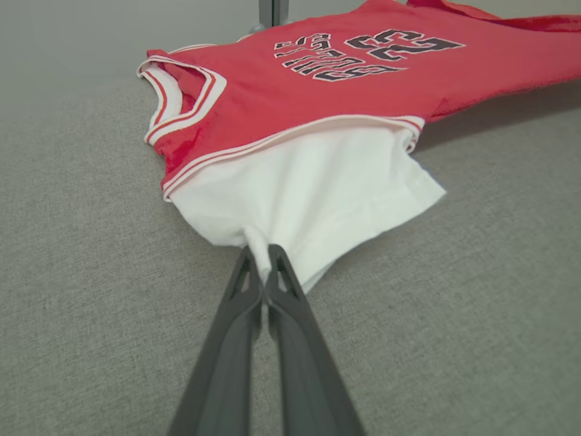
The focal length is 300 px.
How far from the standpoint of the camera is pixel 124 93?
27.8cm

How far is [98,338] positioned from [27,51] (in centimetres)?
59.6

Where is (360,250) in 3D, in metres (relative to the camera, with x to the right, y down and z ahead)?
(0.041, 0.019, 0.178)

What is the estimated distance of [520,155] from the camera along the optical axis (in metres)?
0.224

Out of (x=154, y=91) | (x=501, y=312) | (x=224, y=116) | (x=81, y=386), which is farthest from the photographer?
(x=154, y=91)

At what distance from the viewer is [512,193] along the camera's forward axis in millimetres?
205

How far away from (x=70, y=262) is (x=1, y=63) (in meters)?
0.554

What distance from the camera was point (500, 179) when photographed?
211mm

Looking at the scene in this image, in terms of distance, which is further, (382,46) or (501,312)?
(382,46)

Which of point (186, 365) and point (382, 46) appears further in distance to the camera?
point (382, 46)

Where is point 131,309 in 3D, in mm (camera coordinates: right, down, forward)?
(-87, 50, 155)

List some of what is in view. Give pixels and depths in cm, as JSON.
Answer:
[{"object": "white sleeve", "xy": [307, 194], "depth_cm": 16.1}]

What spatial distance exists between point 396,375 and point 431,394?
1.8 centimetres

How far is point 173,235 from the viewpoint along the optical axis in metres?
0.181

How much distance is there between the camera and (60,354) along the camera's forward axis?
0.466 feet

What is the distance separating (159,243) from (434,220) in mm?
171

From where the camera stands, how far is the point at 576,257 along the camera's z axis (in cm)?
18.5

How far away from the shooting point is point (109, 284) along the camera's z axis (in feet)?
0.535
